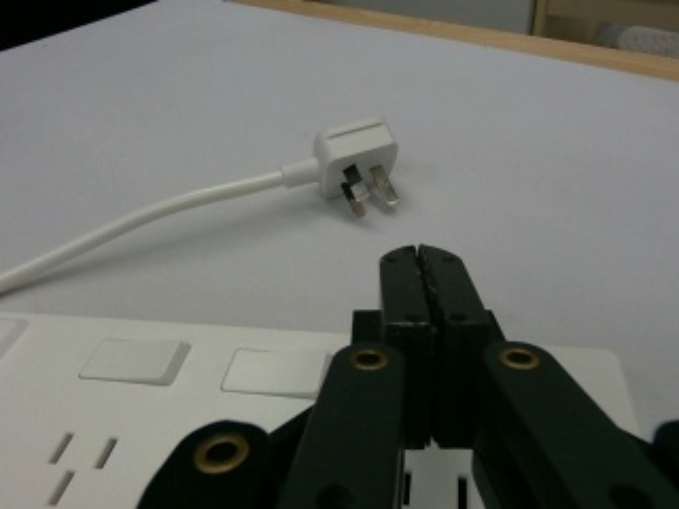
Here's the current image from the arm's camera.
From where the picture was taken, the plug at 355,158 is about 20.2 cm away.
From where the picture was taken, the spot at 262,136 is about 28.2 cm away.
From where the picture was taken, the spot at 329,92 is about 31.8 cm away.
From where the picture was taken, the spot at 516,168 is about 22.8 cm away.
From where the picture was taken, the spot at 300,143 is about 27.1 cm away.
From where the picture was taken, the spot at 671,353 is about 14.2 cm away.
